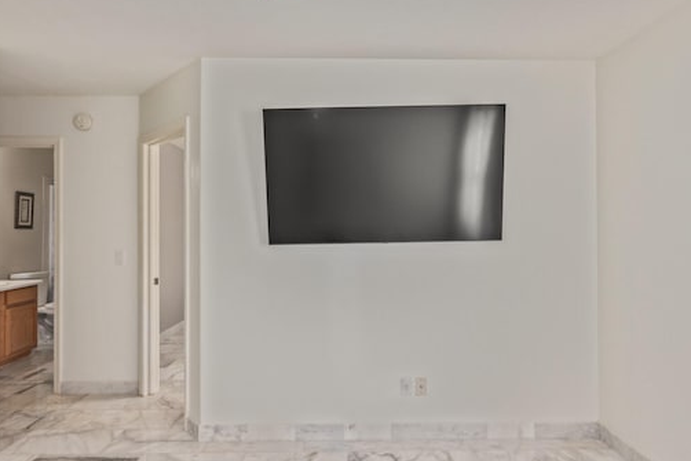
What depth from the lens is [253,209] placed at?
3100 mm

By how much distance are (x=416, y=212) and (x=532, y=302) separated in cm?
91

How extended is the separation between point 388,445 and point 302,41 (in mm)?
2381

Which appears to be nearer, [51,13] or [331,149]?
[51,13]

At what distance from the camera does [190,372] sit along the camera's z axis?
10.5 feet

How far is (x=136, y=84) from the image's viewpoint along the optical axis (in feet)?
11.9

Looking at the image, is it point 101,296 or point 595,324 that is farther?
point 101,296

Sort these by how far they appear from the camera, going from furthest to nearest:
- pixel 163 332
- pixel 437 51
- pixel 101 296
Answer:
pixel 163 332 → pixel 101 296 → pixel 437 51

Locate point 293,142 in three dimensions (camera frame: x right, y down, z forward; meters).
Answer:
(-0.30, -0.52, 3.01)

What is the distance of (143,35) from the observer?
107 inches

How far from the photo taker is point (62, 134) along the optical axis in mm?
3973

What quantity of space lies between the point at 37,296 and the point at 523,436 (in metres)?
4.73

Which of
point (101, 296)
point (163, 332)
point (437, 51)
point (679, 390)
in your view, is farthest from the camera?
point (163, 332)

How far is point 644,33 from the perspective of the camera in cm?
267

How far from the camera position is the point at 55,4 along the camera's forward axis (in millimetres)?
2349

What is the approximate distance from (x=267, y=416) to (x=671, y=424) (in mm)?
2148

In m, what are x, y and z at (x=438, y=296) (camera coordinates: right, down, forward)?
(0.57, 0.40, 3.14)

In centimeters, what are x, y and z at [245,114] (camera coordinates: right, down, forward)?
(-60, -70, 309)

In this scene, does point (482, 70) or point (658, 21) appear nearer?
point (658, 21)

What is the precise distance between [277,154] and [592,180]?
192cm

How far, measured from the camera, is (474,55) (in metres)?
3.08

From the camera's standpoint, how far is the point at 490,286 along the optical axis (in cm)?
314

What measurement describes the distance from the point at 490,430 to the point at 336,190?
173 centimetres
